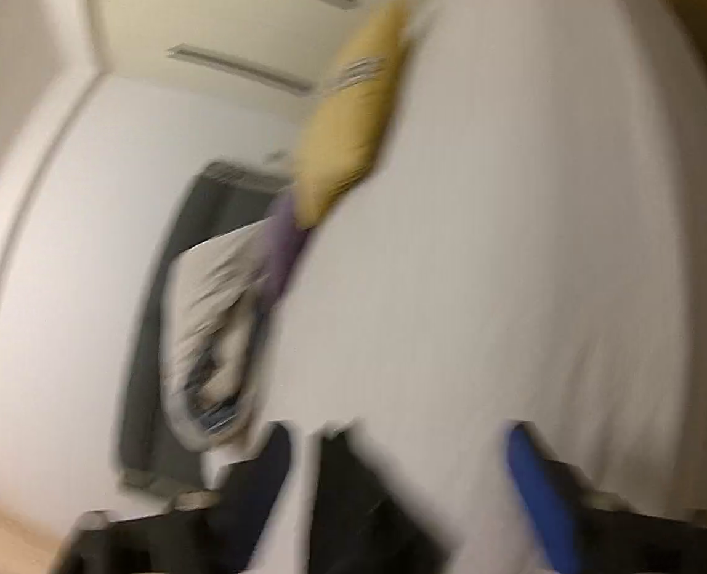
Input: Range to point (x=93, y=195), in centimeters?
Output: It's 194.8 cm away.
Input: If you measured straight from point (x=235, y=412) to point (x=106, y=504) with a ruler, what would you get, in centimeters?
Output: Just about 153.3 cm.
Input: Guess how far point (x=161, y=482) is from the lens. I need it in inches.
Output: Estimated at 66.8 in.
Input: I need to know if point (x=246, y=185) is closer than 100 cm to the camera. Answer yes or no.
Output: no
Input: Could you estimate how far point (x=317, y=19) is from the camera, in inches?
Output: Maybe 69.8 in.
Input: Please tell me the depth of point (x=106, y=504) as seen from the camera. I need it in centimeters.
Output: Close to 161.2 cm.
